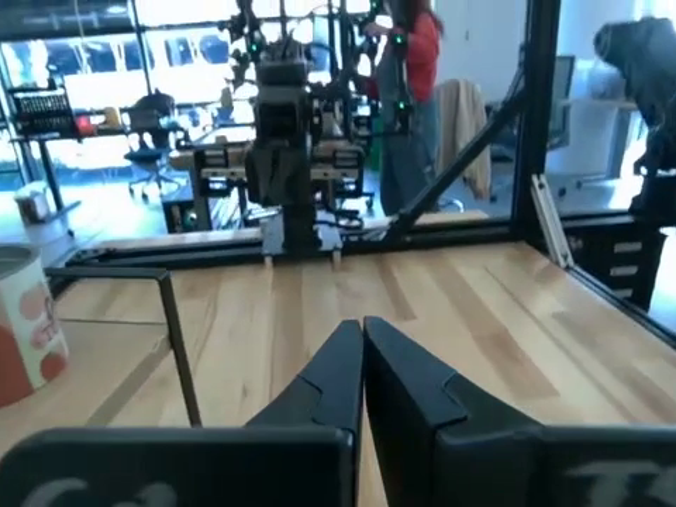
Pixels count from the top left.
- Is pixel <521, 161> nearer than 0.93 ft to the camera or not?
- no
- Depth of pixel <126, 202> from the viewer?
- 12.7 ft
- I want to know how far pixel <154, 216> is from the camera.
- 11.6 ft
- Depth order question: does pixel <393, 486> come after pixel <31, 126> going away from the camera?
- no
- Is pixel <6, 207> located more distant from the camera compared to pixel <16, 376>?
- yes
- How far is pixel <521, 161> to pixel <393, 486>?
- 2.3 ft
